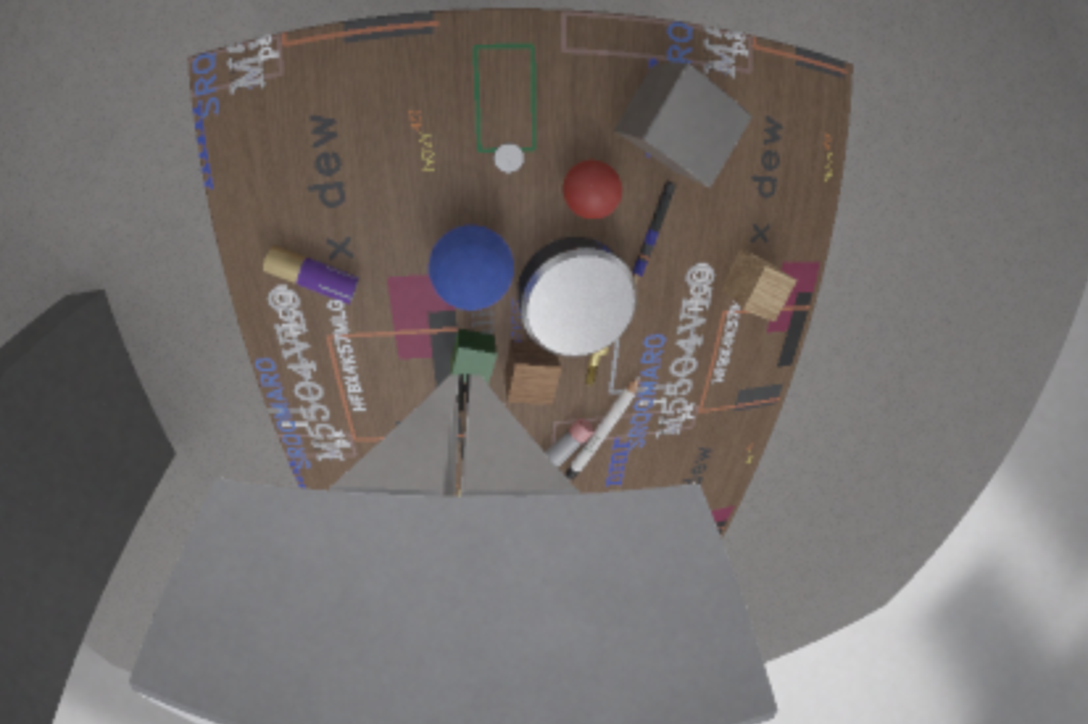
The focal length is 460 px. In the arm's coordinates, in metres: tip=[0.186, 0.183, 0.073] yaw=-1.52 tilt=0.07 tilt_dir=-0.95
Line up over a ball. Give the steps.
Ball: pixel (470, 267)
Spot straight below the gripper: (462, 260)
Offset right in the picture ≈ 0.005 m
Offset up in the picture ≈ -0.004 m
Picture right, in the arm's axes = (cos(yaw), sin(yaw)) = (cos(-1.52), sin(-1.52)) = (0.051, -0.999)
Picture up, in the arm's axes = (-sin(yaw), cos(yaw)) = (0.999, 0.051)
Move = offset right × picture right + offset up × picture up = 0.005 × (0.051, -0.999) + (-0.004) × (0.999, 0.051) = (-0.004, -0.005) m
Goal = tip + move = (0.186, 0.183) + (-0.004, -0.005) = (0.182, 0.178) m
Distance to move = √((-0.004)² + (-0.005)²) = 0.006 m
Lined up already (within 0.02 m)? 0.006 < 0.02, so yes
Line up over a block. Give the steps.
Block: pixel (472, 354)
Spot straight below the gripper: (462, 260)
Offset right in the picture ≈ 0.005 m
Offset up in the picture ≈ -0.081 m
Picture right, in the arm's axes = (cos(yaw), sin(yaw)) = (cos(-1.52), sin(-1.52)) = (0.051, -0.999)
Picture up, in the arm's axes = (-sin(yaw), cos(yaw)) = (0.999, 0.051)
Move = offset right × picture right + offset up × picture up = 0.005 × (0.051, -0.999) + (-0.081) × (0.999, 0.051) = (-0.081, -0.009) m
Goal = tip + move = (0.186, 0.183) + (-0.081, -0.009) = (0.105, 0.174) m
Distance to move = √((-0.081)² + (-0.009)²) = 0.081 m
Lined up already (within 0.02 m)? 0.081 ≥ 0.02, so no
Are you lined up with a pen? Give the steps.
Pen: pixel (654, 230)
Spot straight below the gripper: (462, 260)
Offset right in the picture ≈ 0.140 m
Offset up in the picture ≈ 0.005 m
Picture right, in the arm's axes = (cos(yaw), sin(yaw)) = (cos(-1.52), sin(-1.52)) = (0.051, -0.999)
Picture up, in the arm's axes = (-sin(yaw), cos(yaw)) = (0.999, 0.051)
Move = offset right × picture right + offset up × picture up = 0.140 × (0.051, -0.999) + 0.005 × (0.999, 0.051) = (0.012, -0.140) m
Goal = tip + move = (0.186, 0.183) + (0.012, -0.140) = (0.198, 0.043) m
Distance to move = √(0.012² + (-0.140)²) = 0.141 m
Lined up (within 0.02 m)? 0.141 ≥ 0.02, so no
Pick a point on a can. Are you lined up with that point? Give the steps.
Can: pixel (575, 296)
Spot straight below the gripper: (462, 260)
Offset right in the picture ≈ 0.076 m
Offset up in the picture ≈ -0.035 m
Picture right, in the arm's axes = (cos(yaw), sin(yaw)) = (cos(-1.52), sin(-1.52)) = (0.051, -0.999)
Picture up, in the arm's axes = (-sin(yaw), cos(yaw)) = (0.999, 0.051)
Move = offset right × picture right + offset up × picture up = 0.076 × (0.051, -0.999) + (-0.035) × (0.999, 0.051) = (-0.031, -0.078) m
Goal = tip + move = (0.186, 0.183) + (-0.031, -0.078) = (0.155, 0.105) m
Distance to move = √((-0.031)² + (-0.078)²) = 0.084 m
Lined up (within 0.02 m)? 0.084 ≥ 0.02, so no
